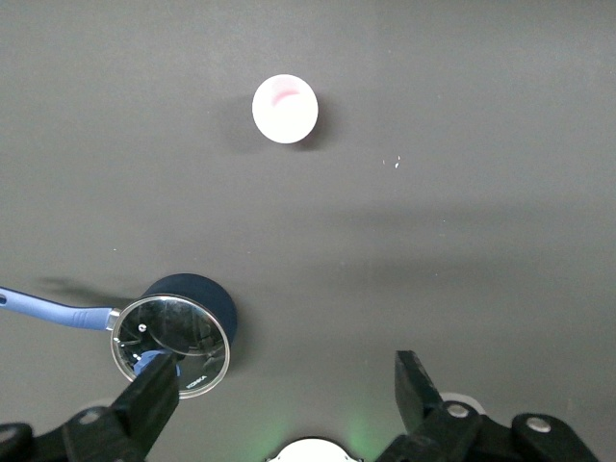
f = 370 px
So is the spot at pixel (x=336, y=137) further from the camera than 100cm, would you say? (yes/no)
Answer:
no
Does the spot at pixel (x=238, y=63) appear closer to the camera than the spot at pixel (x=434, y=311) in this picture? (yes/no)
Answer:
yes
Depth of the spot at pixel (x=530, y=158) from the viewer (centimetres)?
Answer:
~51.9cm
